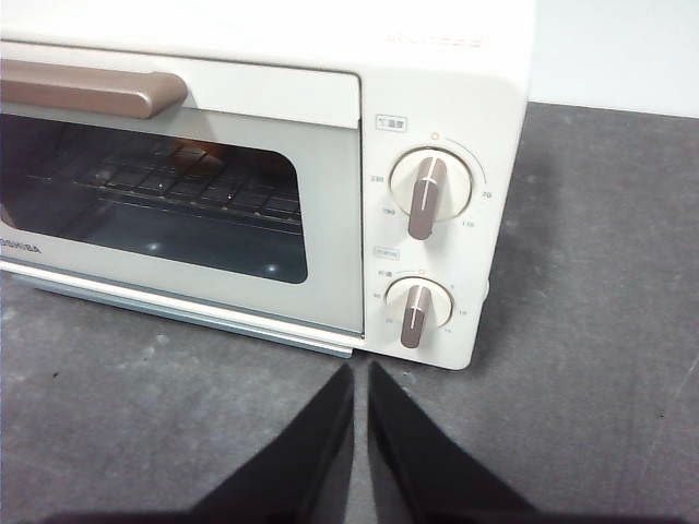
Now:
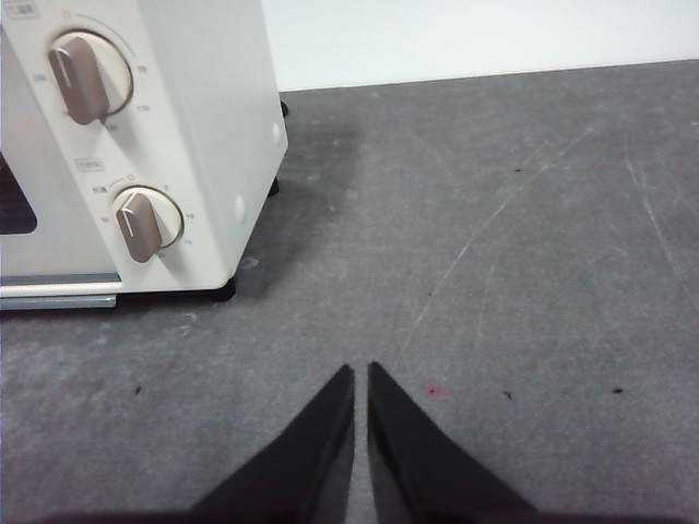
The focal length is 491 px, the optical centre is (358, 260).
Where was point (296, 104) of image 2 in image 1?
hidden
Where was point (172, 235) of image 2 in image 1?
[436, 323]
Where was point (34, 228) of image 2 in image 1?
[301, 282]
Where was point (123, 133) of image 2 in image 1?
[436, 238]
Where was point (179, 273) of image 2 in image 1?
[424, 350]
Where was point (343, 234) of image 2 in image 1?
[555, 309]
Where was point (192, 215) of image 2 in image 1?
[465, 312]
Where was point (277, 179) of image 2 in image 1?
hidden
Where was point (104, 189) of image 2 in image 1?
[389, 274]
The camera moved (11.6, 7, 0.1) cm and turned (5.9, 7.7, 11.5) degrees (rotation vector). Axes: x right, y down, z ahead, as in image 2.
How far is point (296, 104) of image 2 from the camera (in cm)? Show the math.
In image 1: hidden, so can't triangulate
Depth ≈ 64.1 cm
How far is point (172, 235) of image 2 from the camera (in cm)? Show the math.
In image 1: (436, 323)
Lens distortion: small
Corrected for the turn = (436, 323) rotated by (-5.9, -7.7, -11.5) degrees = (387, 363)
Shift in x = 387 - 172 = 215 px
Pixels from centre = 387 - 358 = 29 px
Depth = (focal length × move right - pixels from centre × move ahead) / shift = (491 × 11.6 - 29 × 0.1) / 215 = (5695.6 - 2.9) / 215 = 5692.7 / 215 = 26.5 cm
